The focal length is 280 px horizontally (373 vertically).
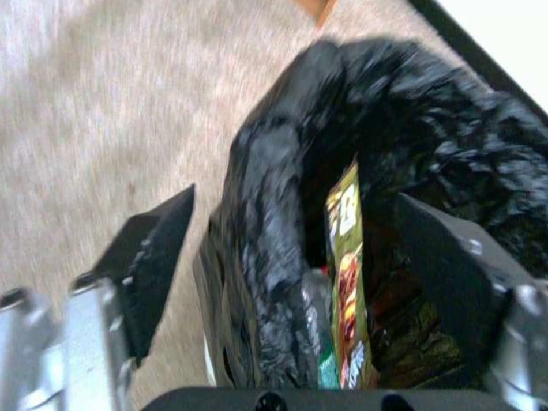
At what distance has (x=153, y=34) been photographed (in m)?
0.436

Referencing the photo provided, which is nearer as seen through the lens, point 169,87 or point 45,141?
point 45,141

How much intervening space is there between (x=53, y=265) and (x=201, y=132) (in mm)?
219

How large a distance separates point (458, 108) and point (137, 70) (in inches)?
15.84

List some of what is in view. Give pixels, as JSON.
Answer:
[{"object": "wrinkled plastic wall", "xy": [267, 257]}]

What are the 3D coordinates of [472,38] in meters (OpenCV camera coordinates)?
(0.566, -0.357, 0.798)

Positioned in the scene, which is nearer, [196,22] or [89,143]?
[89,143]

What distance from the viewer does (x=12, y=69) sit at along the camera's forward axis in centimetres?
34.2

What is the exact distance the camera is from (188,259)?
36.3cm

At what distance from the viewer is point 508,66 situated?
809 millimetres

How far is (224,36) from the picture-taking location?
0.491 meters

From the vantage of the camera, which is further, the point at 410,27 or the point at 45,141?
the point at 410,27

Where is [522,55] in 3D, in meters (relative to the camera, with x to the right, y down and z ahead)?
(0.692, -0.313, 0.782)

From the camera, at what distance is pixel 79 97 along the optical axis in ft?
1.194

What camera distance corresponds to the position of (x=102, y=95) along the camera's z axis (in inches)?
14.82

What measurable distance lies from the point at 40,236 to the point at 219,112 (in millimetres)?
257

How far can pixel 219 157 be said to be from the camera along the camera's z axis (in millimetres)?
419

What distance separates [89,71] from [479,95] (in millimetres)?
441
